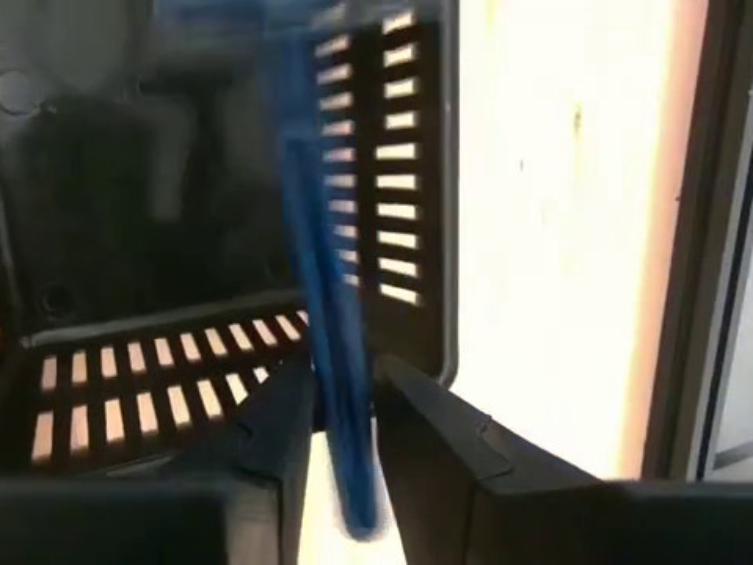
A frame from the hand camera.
How far is the black basket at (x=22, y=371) from the fingertips, broken down into sideways, up-down and forward-back, in centimetres? Count right and down and forward as positive. Answer: [-8, 1, 1]
